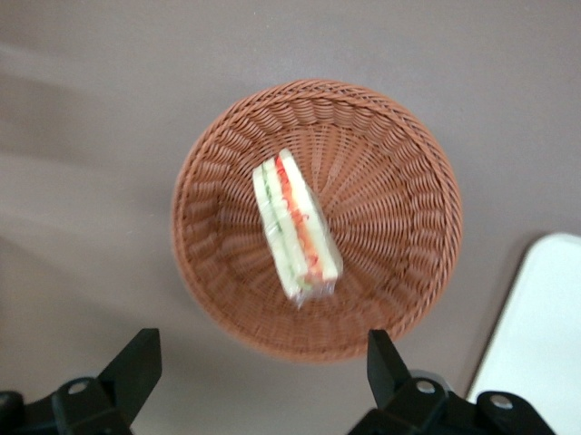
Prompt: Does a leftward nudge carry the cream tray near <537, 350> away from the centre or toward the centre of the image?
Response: Toward the centre

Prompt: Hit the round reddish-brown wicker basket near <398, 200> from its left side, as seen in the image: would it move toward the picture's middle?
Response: No

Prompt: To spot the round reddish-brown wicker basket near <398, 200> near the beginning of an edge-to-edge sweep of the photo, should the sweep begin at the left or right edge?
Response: Right

